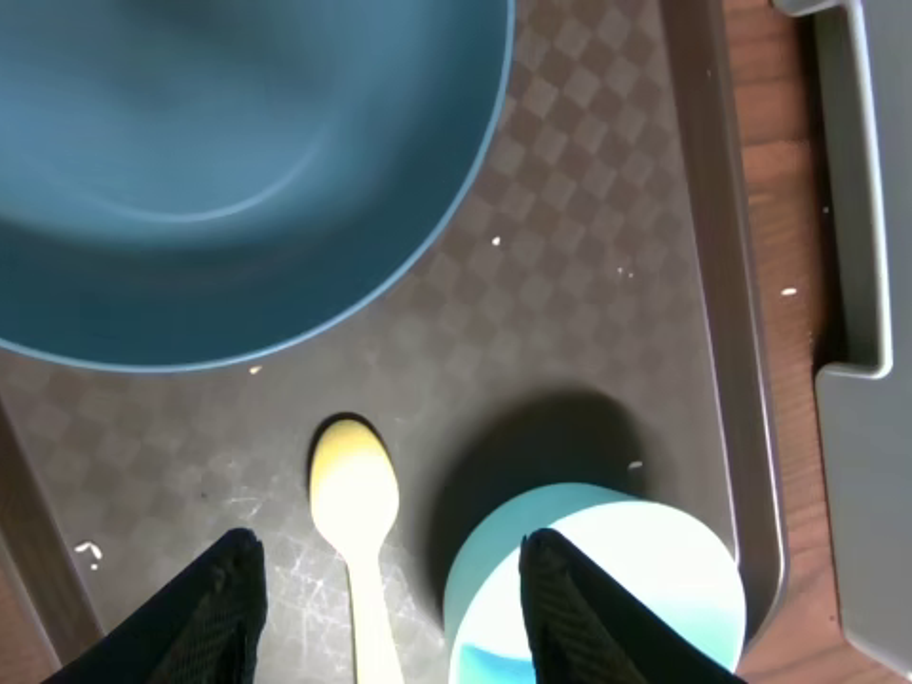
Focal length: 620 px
**Can you tell me the distance from the gripper's fingers to the brown tray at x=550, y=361?**
The brown tray is 171mm away.

**What distance along the pointing axis separates the jaws from the light blue plastic cup at x=660, y=551?**
Approximately 117mm.

**For the light blue plastic cup at x=660, y=551, what's the left/right correction for the gripper?**
Should be 111mm to the right.

